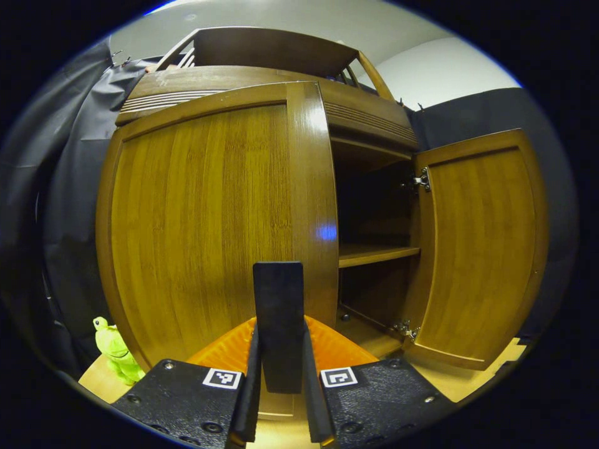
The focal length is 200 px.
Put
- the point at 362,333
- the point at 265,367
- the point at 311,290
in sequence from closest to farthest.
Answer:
the point at 265,367, the point at 311,290, the point at 362,333

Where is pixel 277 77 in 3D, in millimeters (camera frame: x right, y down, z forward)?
(-28, -280, 244)

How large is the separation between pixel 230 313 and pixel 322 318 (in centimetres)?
7.5

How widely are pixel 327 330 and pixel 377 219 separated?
16.42 inches

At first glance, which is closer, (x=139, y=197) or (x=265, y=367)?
(x=265, y=367)

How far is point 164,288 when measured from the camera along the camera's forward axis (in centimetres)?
14.0

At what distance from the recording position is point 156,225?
142 millimetres

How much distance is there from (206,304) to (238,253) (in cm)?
6.0

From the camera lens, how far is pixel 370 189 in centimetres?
48.4

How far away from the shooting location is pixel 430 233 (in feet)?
1.05

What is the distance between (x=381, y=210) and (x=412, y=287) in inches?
8.55

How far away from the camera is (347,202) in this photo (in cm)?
58.8

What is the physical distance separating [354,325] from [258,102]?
0.65 m

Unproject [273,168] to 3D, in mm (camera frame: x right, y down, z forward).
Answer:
(-20, -51, 152)

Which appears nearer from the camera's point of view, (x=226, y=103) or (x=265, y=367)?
(x=265, y=367)

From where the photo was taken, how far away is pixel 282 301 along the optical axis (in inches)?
4.24

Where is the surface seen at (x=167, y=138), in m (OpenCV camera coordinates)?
(-0.126, -0.097, 0.147)

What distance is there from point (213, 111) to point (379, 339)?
627mm

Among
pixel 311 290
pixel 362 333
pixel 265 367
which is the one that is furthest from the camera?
pixel 362 333

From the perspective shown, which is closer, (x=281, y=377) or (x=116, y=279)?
(x=281, y=377)

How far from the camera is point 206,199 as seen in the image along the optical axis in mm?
147

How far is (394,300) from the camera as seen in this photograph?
429 millimetres

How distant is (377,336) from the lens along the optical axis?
444 millimetres
